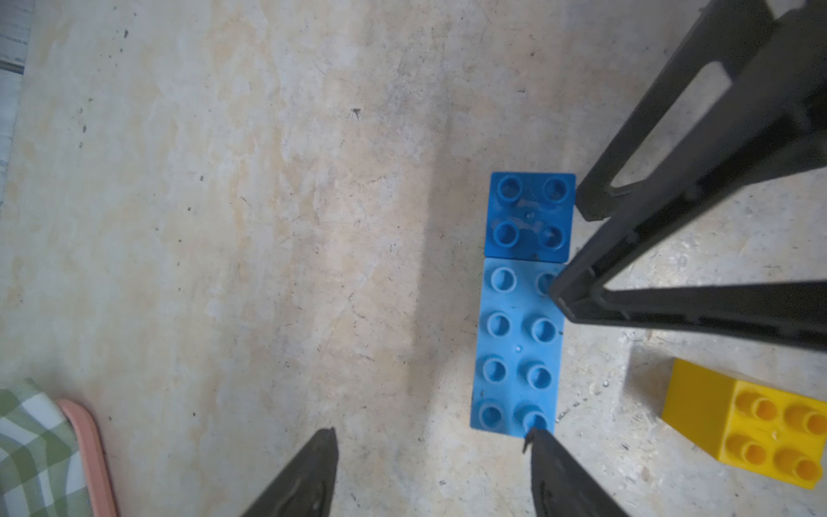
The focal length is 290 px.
does the yellow brick fall within 8 centimetres of gripper tips
Answer: no
